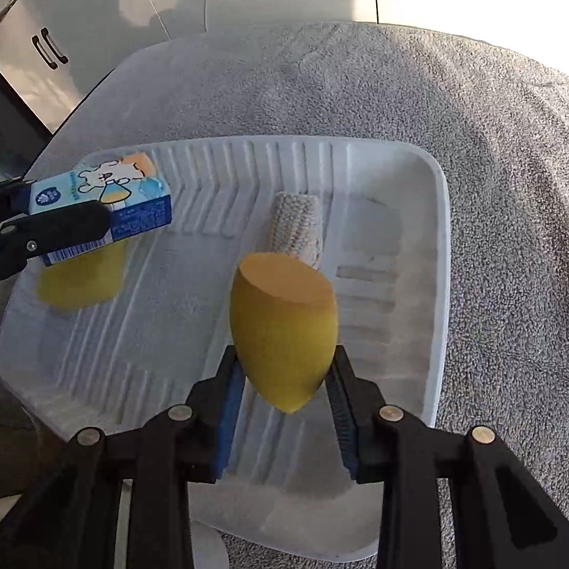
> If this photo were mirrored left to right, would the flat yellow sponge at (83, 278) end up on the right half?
yes
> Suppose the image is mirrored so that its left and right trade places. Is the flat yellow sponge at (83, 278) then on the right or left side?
right
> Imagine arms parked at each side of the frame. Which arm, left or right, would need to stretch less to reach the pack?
left
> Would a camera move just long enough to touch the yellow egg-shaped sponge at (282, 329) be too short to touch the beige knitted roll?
yes
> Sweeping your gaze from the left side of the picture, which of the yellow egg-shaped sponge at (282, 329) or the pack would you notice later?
the yellow egg-shaped sponge
